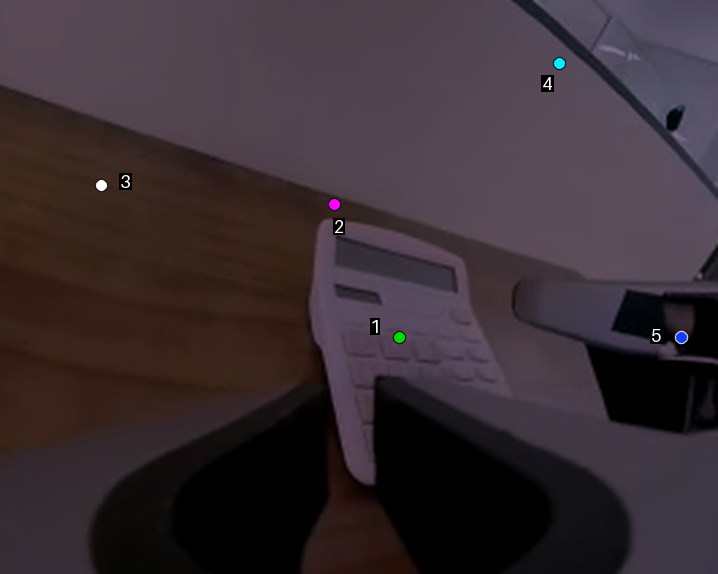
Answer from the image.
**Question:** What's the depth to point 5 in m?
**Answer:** about 0.152 metres

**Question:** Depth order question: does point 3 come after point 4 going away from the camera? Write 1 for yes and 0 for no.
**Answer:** 0

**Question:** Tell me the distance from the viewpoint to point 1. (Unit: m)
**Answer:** about 0.227 metres

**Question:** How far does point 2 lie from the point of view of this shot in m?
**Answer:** about 0.376 metres

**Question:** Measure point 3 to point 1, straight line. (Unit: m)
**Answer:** about 0.203 metres

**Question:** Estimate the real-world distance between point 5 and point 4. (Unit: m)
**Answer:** about 0.350 metres

